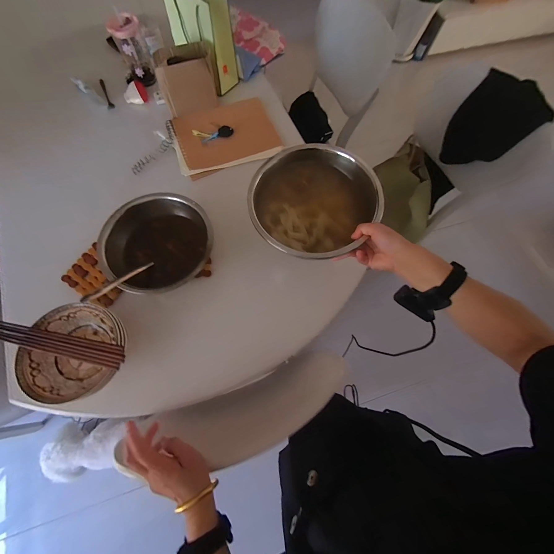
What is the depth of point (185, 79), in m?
0.67
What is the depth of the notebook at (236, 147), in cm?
73.3
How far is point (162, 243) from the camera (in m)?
0.52
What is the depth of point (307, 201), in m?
0.46
